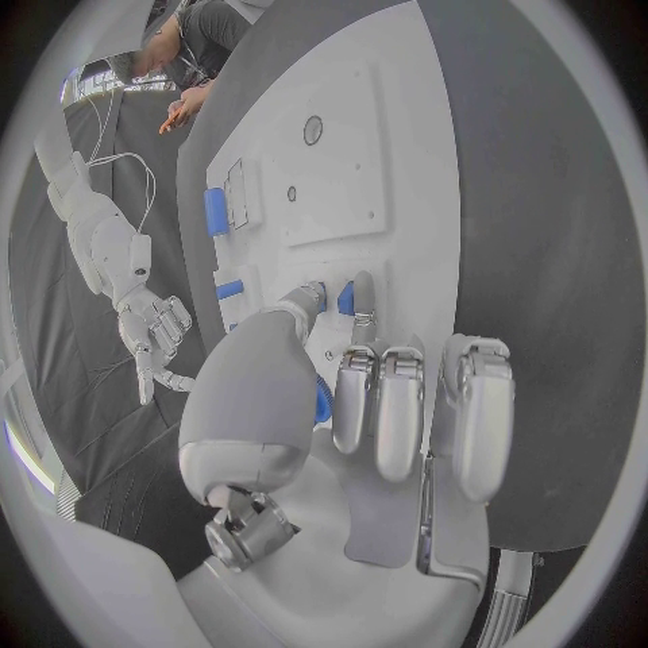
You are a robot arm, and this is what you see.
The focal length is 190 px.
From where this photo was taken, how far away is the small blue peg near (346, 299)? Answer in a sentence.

The camera is separated from the small blue peg near (346, 299) by 13.5 cm.

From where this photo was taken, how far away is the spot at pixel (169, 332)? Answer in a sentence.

The camera is separated from the spot at pixel (169, 332) by 21.7 cm.

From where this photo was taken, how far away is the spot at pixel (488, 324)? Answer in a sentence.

The camera is separated from the spot at pixel (488, 324) by 10.1 cm.

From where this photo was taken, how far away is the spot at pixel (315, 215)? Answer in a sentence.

The camera is separated from the spot at pixel (315, 215) by 15.0 cm.

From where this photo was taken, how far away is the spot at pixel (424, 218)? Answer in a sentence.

The camera is separated from the spot at pixel (424, 218) by 10.7 cm.

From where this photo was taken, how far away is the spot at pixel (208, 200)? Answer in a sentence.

The camera is separated from the spot at pixel (208, 200) by 22.7 cm.

